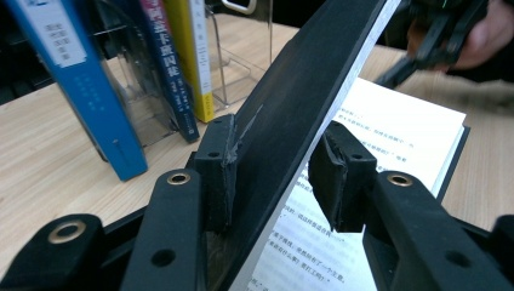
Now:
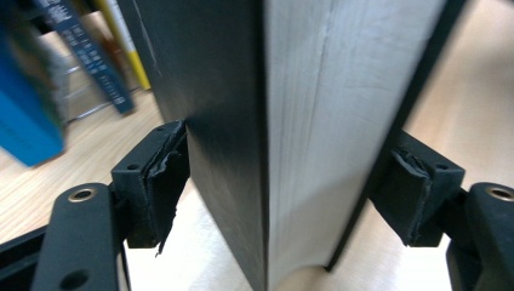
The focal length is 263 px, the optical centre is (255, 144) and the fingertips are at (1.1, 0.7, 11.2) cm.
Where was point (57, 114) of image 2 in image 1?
[137, 138]
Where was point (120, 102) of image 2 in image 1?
[192, 132]
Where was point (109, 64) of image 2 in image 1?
[191, 105]
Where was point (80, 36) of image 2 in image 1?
[180, 86]
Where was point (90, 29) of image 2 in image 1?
[186, 81]
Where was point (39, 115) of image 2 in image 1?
[132, 137]
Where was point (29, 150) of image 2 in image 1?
[126, 164]
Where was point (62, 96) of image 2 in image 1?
[133, 123]
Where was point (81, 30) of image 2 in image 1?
[182, 82]
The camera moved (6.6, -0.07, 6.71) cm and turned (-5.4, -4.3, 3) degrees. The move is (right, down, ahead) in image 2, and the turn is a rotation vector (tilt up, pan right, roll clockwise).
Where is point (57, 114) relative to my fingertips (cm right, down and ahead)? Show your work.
Same point in image 1: (137, 138)
Lens distortion: small
With the camera's turn undone = (137, 138) rotated by (5.4, 4.3, -3) degrees = (159, 119)
Disparity in x = 159 − 57 = 102 px
Pixels from centre = 159 − 255 = -96 px
Depth = (focal length × move right − pixels from centre × move ahead) / disparity = (263 × 6.6 − (-96) × 6.71) / 102 = (1735.8 − (-644.16)) / 102 = 2379.96 / 102 = 23.3 cm
Right of the camera ≈ -17.8 cm
Down from the camera ≈ -2.7 cm
Offset = (right, down, depth) − fingertips = (-17.8, -2.7, 23.3) − (1.1, 0.7, 11.2) = (-18.9, -3.4, 12.1) cm
If I closed now, would that point be between the fingertips? no
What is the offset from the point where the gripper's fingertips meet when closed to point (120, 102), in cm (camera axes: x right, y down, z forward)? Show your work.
Same point in image 1: (192, 132)
Lens distortion: small
With the camera's turn undone = (192, 132) rotated by (5.4, 4.3, -3) degrees = (211, 110)
Disparity in x = 211 − 120 = 91 px
Pixels from centre = 211 − 255 = -44 px
Depth = (focal length × move right − pixels from centre × move ahead) / disparity = (263 × 6.6 − (-44) × 6.71) / 91 = (1735.8 − (-295.24)) / 91 = 2031.04 / 91 = 22.3 cm
Right of the camera = (x − centre x) × depth / focal length = (120 − 255) × 22.3 / 263 = -11.4 cm
Down from the camera = (y − centre y) × depth / focal length = (102 − 144) × 22.3 / 263 = -3.6 cm
Offset = (right, down, depth) − fingertips = (-11.4, -3.6, 22.3) − (1.1, 0.7, 11.2) = (-12.5, -4.3, 11.1) cm
If I closed now, would that point be between the fingertips? no
